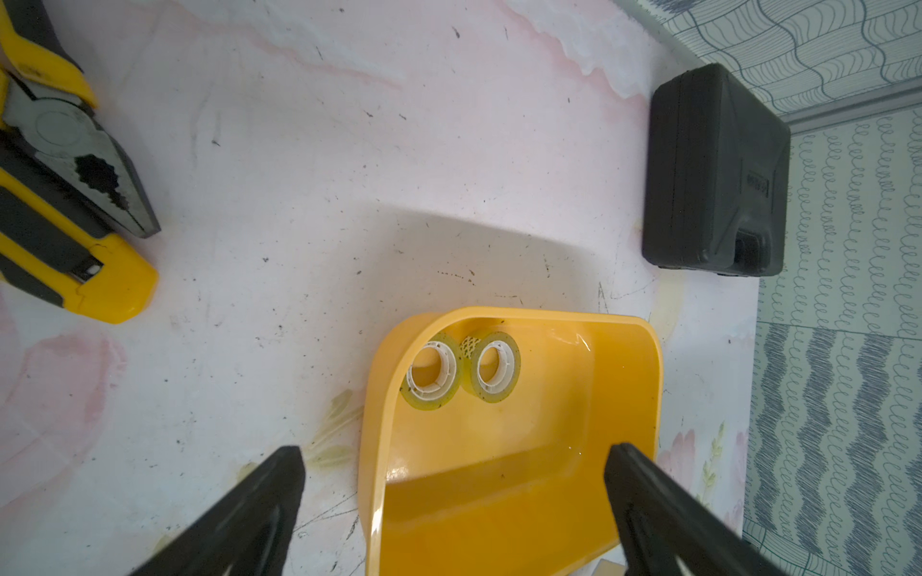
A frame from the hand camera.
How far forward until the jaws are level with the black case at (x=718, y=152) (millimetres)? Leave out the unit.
271

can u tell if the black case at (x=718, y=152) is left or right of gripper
right

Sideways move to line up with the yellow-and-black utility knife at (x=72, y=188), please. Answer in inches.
6.1 left

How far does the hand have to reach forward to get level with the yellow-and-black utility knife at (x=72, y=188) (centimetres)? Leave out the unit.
7.0

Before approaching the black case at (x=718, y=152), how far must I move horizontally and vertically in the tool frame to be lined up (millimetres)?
257 right; 50 up

